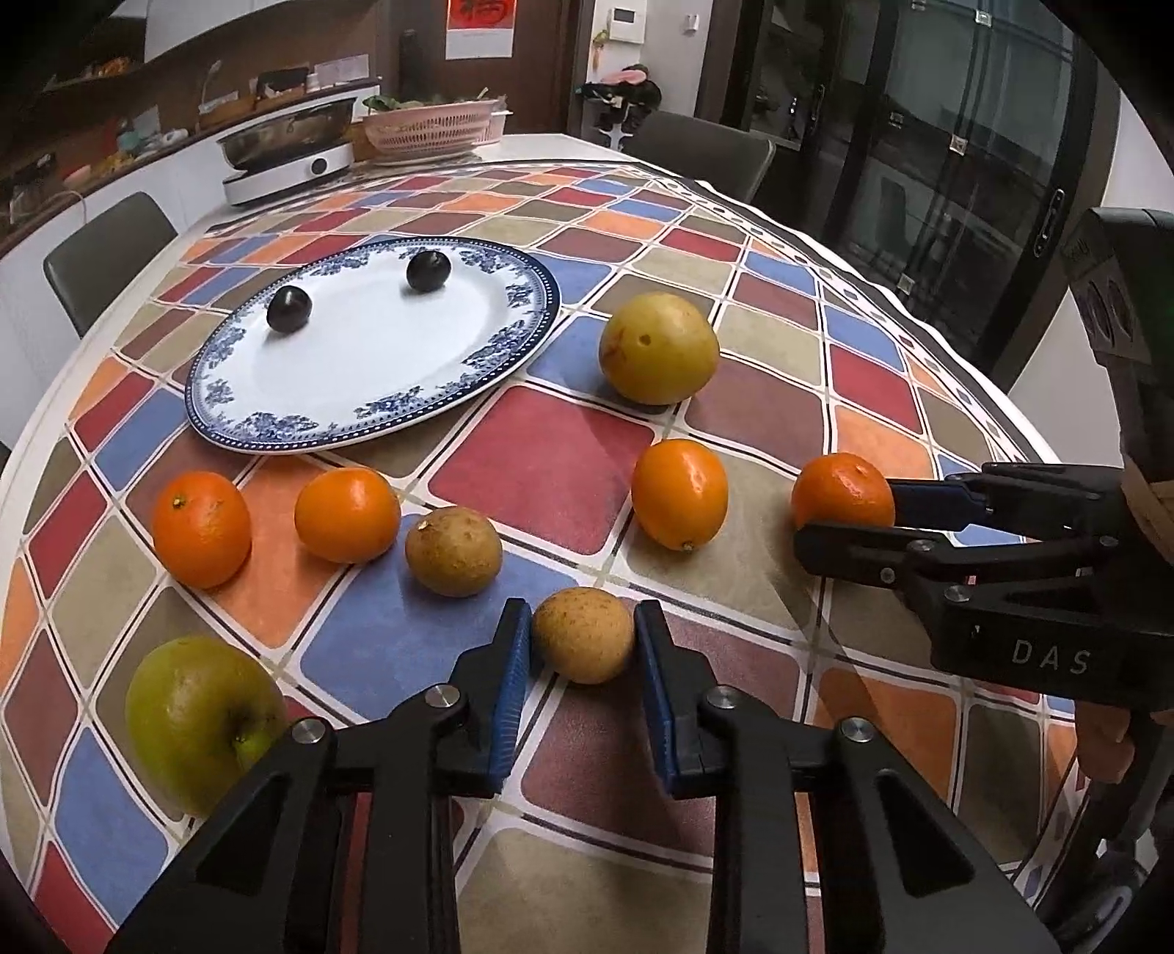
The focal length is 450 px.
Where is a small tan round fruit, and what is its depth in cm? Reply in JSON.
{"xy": [584, 641], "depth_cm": 10.4}
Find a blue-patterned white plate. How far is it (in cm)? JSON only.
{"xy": [367, 434], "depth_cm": 15.1}
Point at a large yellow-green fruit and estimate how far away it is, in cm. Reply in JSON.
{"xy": [659, 347], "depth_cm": 16.0}
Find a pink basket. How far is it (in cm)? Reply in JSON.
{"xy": [434, 129], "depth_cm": 49.6}
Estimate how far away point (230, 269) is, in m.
0.30
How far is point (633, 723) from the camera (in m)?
0.11
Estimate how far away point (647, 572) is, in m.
0.14
